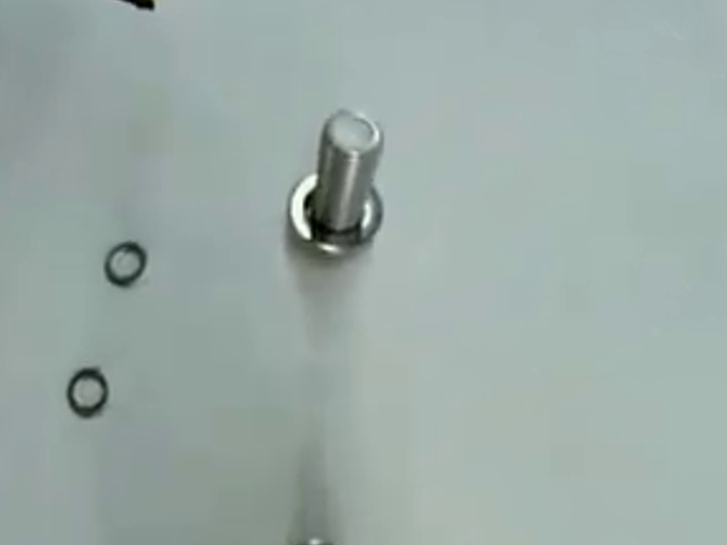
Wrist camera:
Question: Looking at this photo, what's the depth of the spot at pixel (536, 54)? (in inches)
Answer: Around 11.2 inches

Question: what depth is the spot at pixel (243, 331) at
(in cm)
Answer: Around 20.0 centimetres

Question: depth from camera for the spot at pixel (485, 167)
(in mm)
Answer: Around 245 millimetres

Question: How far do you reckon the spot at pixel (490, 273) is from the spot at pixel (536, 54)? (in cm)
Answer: Around 15.0 centimetres

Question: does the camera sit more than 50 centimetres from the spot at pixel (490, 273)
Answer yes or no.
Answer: No

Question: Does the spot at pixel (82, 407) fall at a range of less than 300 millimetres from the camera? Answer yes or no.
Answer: Yes

